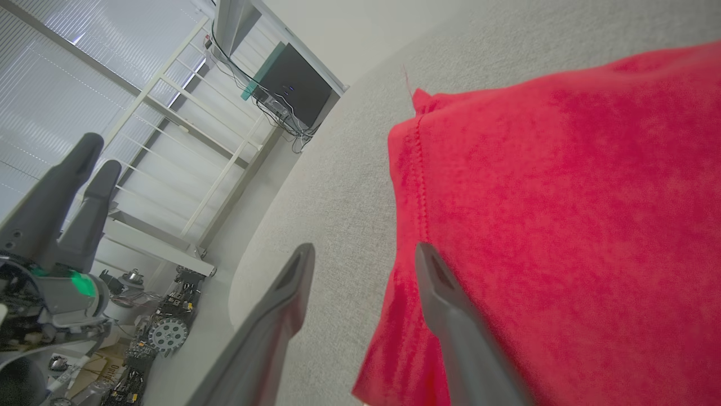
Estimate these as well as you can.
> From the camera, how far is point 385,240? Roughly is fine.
Around 18 cm
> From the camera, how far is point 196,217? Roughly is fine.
Around 243 cm
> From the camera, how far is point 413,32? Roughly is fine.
Around 72 cm
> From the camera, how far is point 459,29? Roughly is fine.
Around 27 cm
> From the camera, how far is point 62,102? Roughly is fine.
Around 182 cm
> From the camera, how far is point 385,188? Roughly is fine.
Around 21 cm
